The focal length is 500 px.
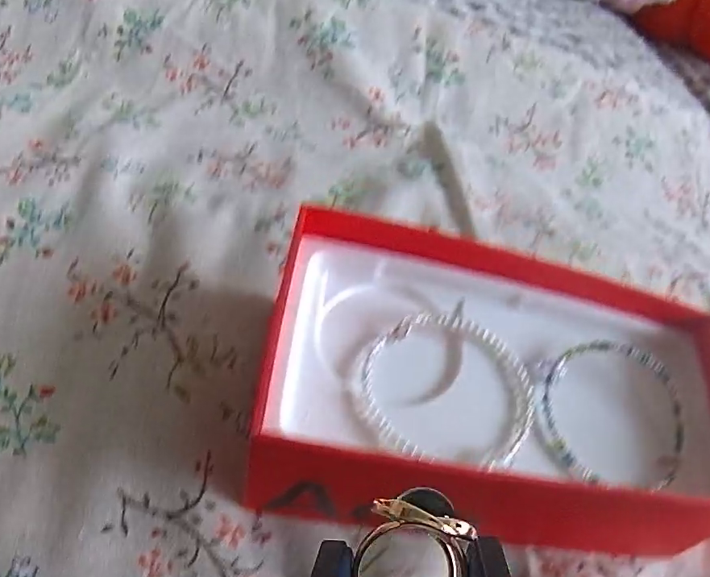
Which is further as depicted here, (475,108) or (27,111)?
(475,108)

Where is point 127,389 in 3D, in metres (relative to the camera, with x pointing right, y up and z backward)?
(-0.083, -0.034, -0.203)

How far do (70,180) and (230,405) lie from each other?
148mm

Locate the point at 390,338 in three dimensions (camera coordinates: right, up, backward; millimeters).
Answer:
(13, -18, -209)

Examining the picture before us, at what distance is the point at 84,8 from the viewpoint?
35.8 cm

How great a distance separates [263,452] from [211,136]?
231mm

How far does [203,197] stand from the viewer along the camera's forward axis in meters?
0.28

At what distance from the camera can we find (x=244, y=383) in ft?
0.73

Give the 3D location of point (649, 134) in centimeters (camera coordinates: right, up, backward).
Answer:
(24.0, 13.9, -44.2)

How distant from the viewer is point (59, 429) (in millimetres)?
185

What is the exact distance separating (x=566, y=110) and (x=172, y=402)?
1.198ft

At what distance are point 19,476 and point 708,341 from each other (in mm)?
273

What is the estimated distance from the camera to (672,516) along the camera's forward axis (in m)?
0.17

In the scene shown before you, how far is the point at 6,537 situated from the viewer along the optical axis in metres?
0.15

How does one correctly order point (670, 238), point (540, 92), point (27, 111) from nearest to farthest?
point (27, 111), point (670, 238), point (540, 92)

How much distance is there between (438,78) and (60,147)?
0.26 m

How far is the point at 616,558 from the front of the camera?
7.92 inches

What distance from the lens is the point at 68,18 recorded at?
0.36 m

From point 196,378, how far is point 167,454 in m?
0.03

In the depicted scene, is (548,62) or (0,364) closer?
(0,364)

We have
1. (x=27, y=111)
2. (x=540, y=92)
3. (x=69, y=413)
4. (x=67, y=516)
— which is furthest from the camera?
(x=540, y=92)

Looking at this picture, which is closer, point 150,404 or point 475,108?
point 150,404

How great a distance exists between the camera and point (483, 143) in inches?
15.85
